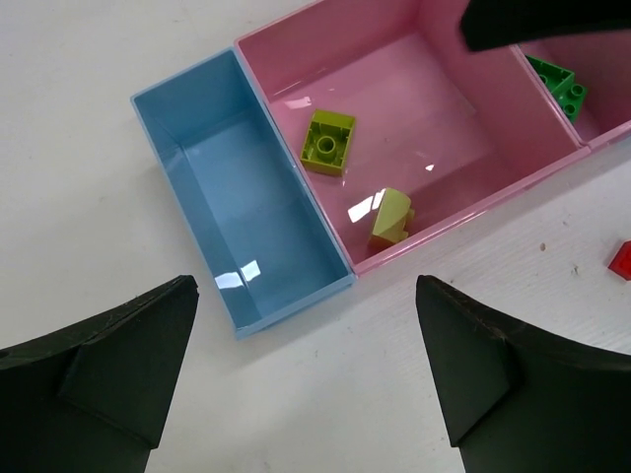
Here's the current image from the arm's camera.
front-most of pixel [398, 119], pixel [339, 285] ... pixel [339, 285]
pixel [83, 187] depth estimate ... 12.2 inches
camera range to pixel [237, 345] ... 11.0 inches
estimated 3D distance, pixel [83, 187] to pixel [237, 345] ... 7.1 inches
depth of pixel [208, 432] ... 10.7 inches
